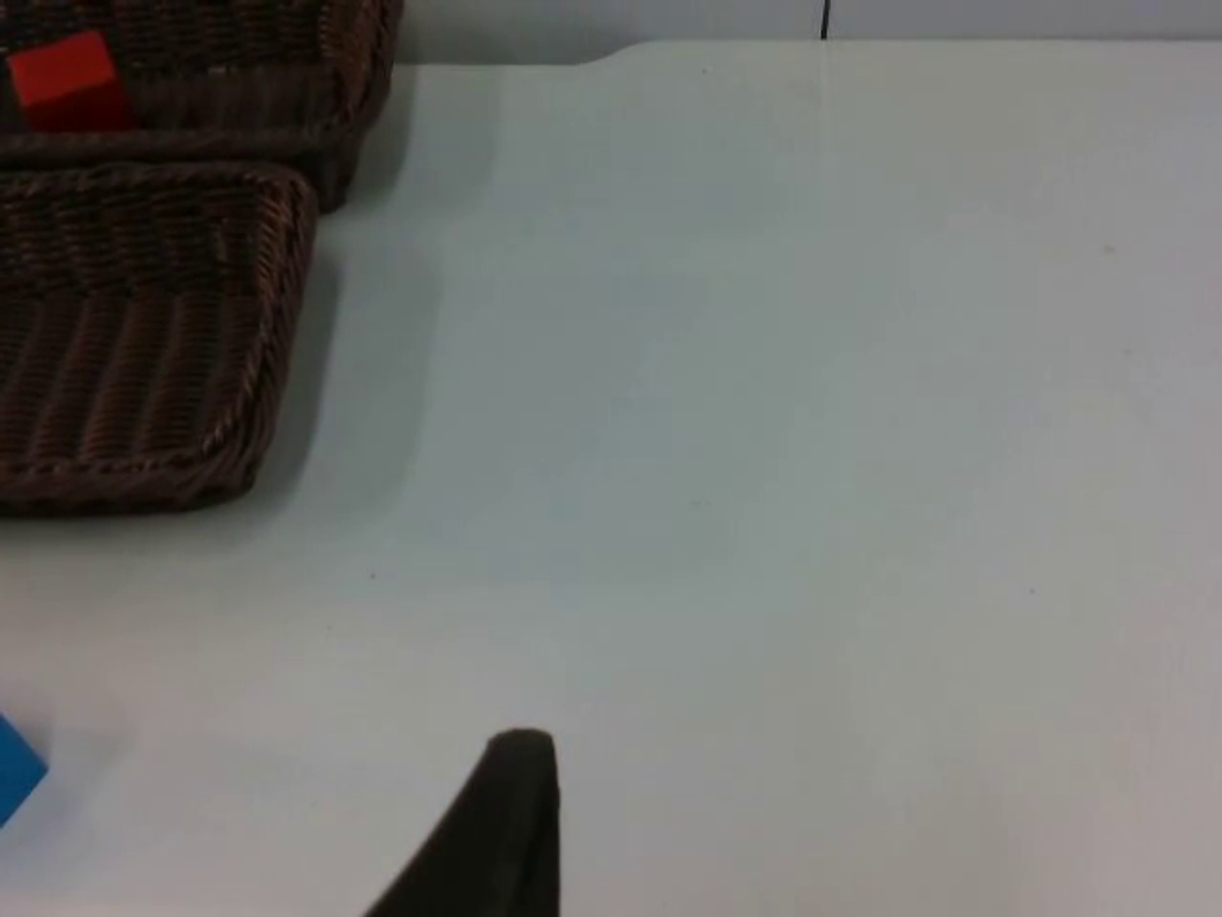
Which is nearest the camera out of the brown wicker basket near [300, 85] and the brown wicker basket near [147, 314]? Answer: the brown wicker basket near [147, 314]
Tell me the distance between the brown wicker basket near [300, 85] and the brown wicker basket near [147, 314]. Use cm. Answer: 19.5 cm
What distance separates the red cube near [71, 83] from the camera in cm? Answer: 59.2 cm
